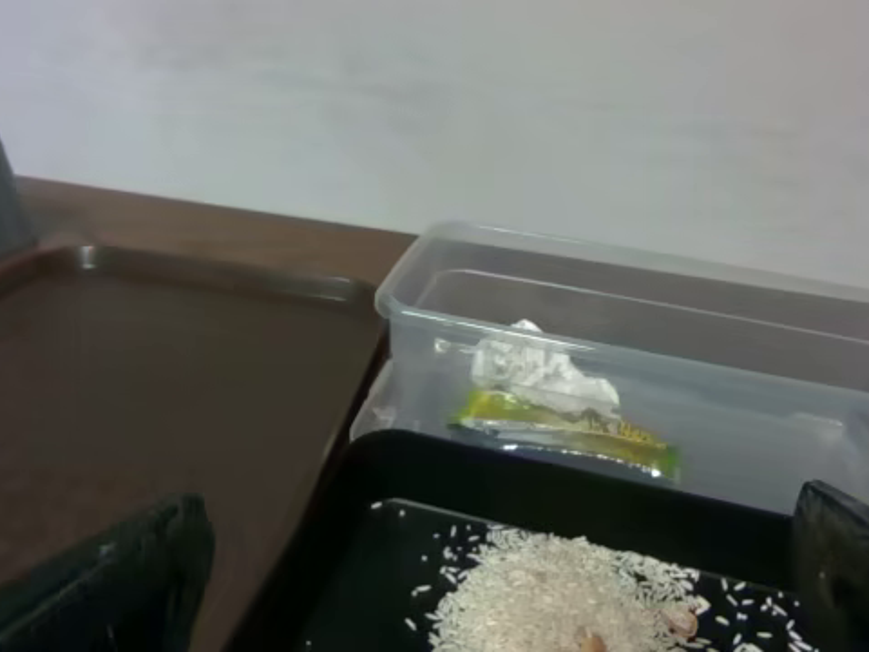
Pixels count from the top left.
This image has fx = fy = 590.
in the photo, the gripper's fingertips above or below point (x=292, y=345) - below
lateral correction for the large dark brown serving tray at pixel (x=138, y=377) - left
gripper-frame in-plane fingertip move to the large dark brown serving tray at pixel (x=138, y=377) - left by 0.23m / down by 0.12m
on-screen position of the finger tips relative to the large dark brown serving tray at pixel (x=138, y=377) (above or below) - below
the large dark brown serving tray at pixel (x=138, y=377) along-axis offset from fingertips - 0.26m
